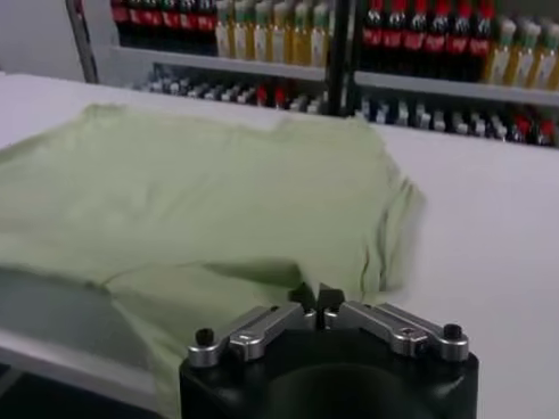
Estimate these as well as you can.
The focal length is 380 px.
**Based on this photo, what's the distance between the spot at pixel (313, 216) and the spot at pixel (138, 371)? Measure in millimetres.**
244

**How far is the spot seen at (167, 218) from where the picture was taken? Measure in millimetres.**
445

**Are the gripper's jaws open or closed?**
The gripper's jaws look closed, with their tips close together.

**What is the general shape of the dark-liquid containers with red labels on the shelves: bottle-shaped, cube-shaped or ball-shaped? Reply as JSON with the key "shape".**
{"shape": "bottle-shaped"}

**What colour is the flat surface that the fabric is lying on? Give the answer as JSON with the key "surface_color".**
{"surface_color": "white"}

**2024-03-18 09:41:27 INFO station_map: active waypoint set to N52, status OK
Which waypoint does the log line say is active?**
The active waypoint is N52.

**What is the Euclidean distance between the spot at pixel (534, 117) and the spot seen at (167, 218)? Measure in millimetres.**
1481

